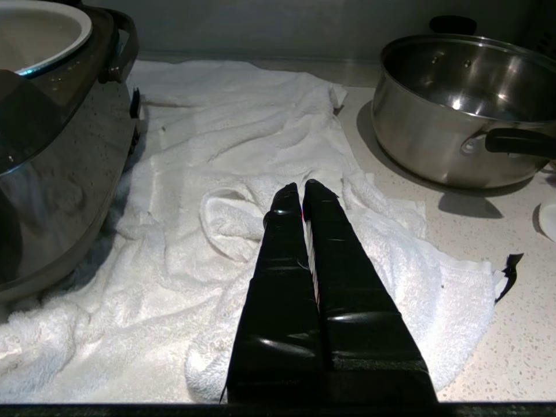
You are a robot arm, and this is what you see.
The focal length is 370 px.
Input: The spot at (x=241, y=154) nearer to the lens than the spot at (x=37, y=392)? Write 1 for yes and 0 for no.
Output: 0
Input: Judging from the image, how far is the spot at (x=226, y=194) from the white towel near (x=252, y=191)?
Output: ~3.0 cm
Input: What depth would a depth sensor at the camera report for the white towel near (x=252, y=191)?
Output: ~40.9 cm
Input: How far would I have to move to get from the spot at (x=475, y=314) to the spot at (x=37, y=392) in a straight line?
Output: ~36.3 cm
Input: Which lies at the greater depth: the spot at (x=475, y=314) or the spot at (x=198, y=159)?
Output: the spot at (x=198, y=159)
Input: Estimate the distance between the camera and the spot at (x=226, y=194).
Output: ~41.4 cm
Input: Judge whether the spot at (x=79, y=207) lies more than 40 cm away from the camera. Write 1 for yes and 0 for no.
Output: 0
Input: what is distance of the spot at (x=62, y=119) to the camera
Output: ~26.0 cm
